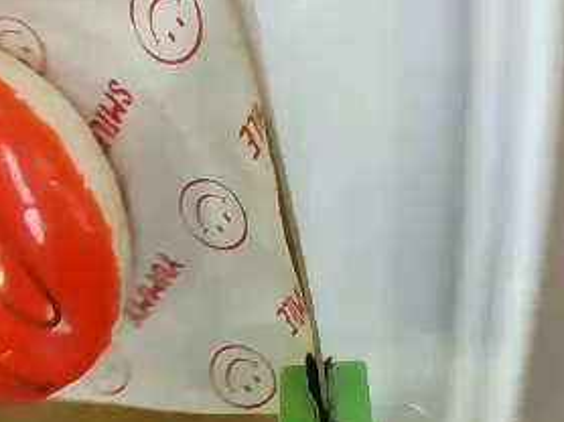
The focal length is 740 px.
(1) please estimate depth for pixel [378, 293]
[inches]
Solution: Pixel [378, 293] sits about 8.1 in away.
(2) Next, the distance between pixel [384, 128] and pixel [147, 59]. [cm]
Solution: Just about 7.1 cm.
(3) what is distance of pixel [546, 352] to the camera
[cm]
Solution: Roughly 22.4 cm.
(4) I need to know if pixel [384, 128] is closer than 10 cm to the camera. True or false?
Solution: false
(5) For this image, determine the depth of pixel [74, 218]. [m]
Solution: Roughly 0.141 m.
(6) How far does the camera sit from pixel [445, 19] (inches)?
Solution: That's 7.0 in.
